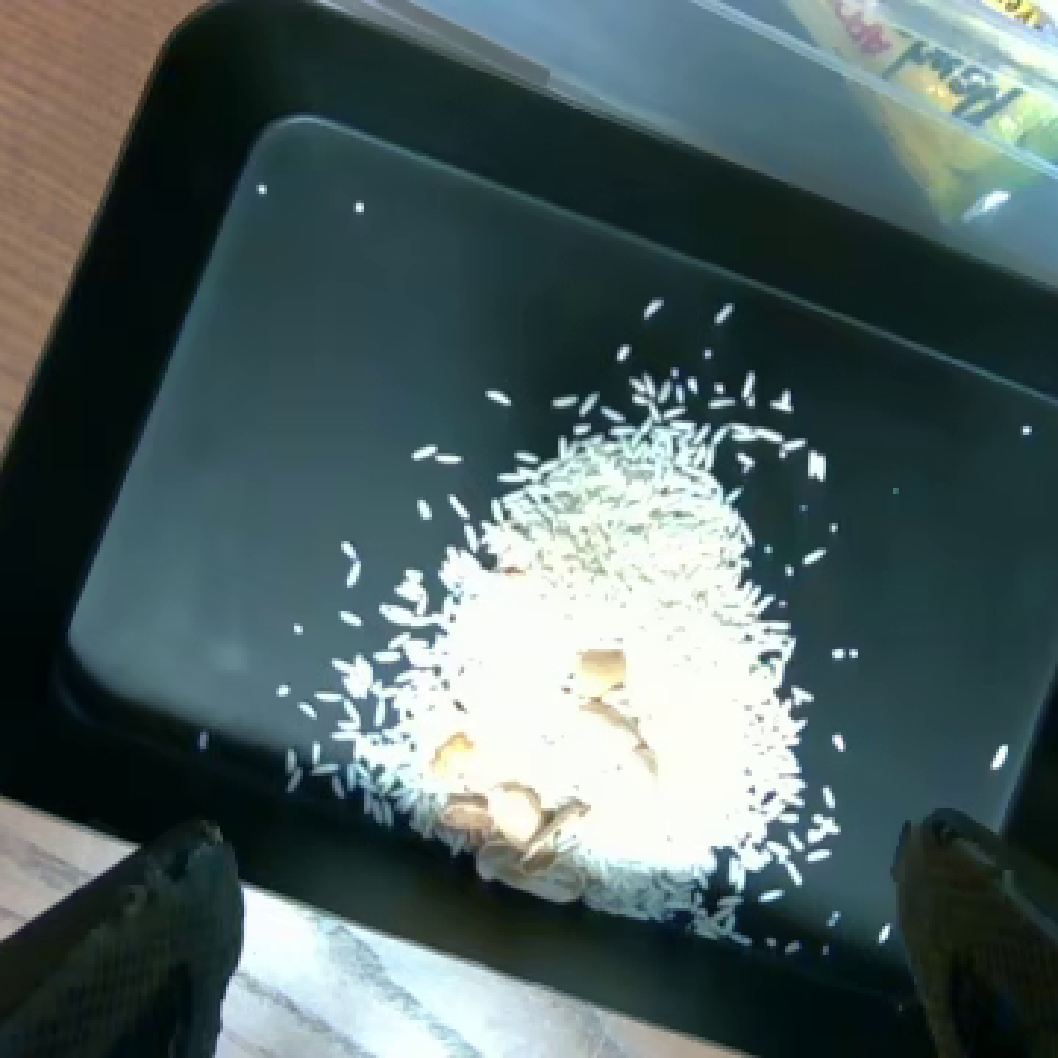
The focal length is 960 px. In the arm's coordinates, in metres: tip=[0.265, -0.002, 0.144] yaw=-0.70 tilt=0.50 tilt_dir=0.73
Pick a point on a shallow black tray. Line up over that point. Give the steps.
Shallow black tray: at (327, 321)
Where the gripper would land: (510, 687)
Error right in the image: about -0.048 m
Error up in the image: about 0.093 m
Image right, in the arm's axes = (cos(yaw), sin(yaw)) = (cos(-0.70), sin(-0.70)) = (0.765, -0.644)
Image up, in the arm's axes = (-sin(yaw), cos(yaw)) = (0.644, 0.765)
Move = error right * image right + error up * image up = -0.048 * (0.765, -0.644) + 0.093 * (0.644, 0.765) = (0.023, 0.102) m
Goal = tip + move = (0.265, -0.002) + (0.023, 0.102) = (0.288, 0.100) m
Length of the move = sqrt(0.023^2 + 0.102^2) = 0.105 m
Already lined up (within 0.02 m)? 0.105 >= 0.02, so no
